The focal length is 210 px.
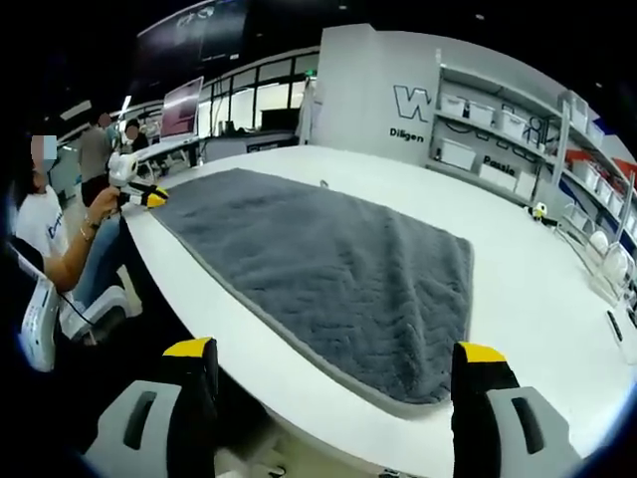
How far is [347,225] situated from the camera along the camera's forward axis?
330 mm

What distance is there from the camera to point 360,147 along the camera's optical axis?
8.728ft

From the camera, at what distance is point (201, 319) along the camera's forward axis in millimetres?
167

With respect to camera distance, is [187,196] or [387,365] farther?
[187,196]

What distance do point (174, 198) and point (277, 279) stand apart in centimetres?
40.3

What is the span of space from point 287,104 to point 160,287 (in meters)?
4.38

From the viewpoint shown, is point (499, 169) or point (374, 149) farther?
point (374, 149)

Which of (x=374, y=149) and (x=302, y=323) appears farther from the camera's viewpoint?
(x=374, y=149)

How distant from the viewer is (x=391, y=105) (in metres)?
2.21

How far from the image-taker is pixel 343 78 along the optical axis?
2.20 metres

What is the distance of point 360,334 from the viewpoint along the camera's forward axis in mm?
175

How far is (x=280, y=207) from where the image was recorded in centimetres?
37.4

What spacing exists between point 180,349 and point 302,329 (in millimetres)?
113

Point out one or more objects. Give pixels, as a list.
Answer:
- seated person [61,239]

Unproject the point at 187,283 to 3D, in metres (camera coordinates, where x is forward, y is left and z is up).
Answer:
(0.202, 0.165, -0.041)

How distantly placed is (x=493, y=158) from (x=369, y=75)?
1.94 meters

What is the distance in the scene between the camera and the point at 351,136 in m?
2.61

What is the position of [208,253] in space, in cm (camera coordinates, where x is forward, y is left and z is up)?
(25.0, 16.3, -0.7)
